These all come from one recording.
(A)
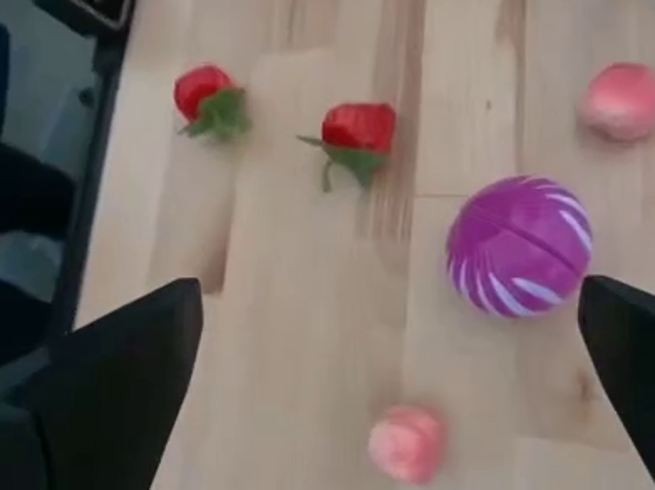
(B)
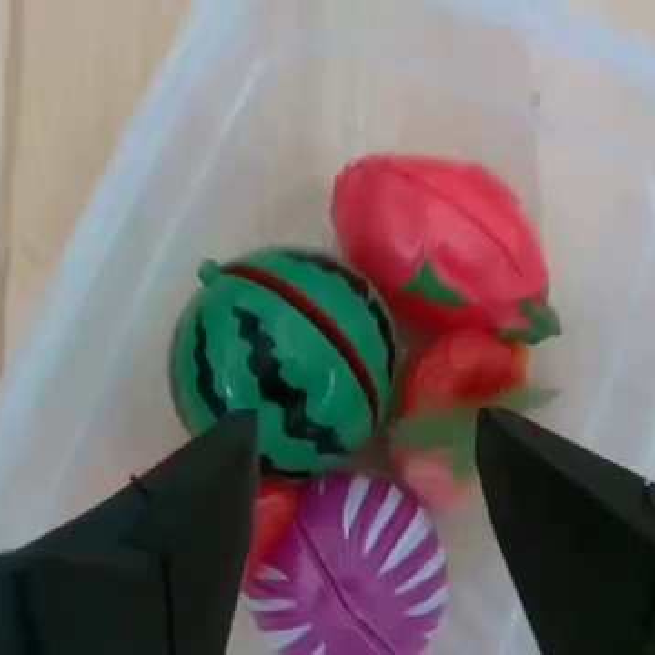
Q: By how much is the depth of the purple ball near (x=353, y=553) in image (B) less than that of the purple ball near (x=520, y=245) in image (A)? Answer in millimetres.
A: 35 millimetres
